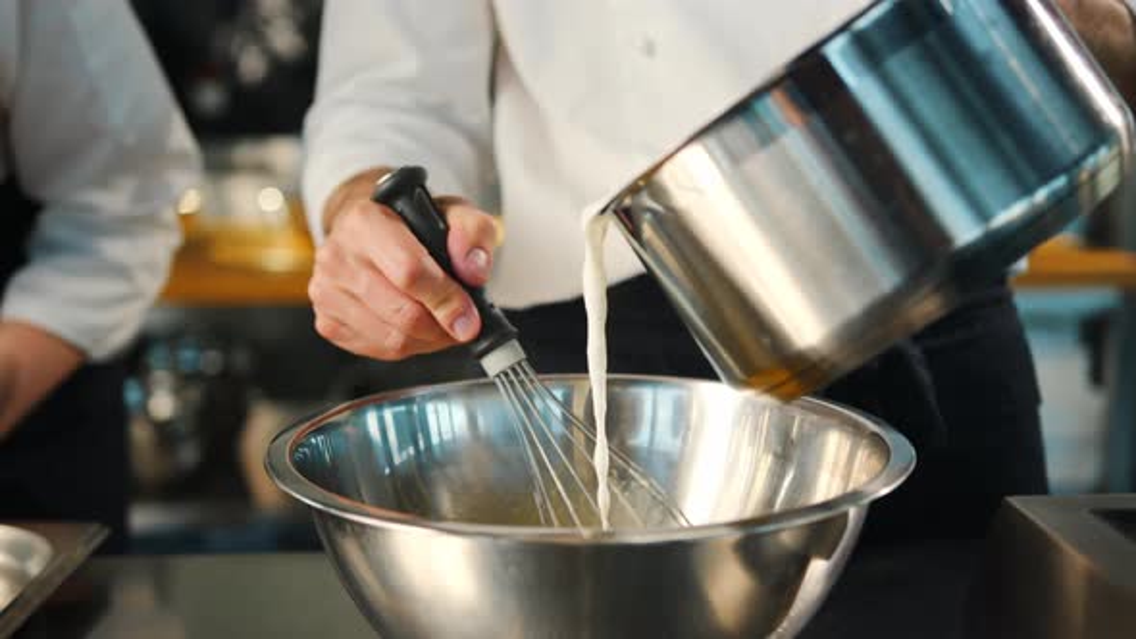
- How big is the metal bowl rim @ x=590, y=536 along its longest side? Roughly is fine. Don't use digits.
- Three hundred thirty millimetres.
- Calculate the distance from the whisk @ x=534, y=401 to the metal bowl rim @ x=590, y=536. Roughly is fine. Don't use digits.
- Two hundred sixty-three millimetres.
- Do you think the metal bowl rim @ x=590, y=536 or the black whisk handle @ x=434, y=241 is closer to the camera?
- The metal bowl rim.
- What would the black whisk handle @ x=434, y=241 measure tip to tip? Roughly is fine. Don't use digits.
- One hundred twenty-two millimetres.
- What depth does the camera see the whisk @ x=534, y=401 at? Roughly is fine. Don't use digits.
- One thousand two hundred forty-four millimetres.
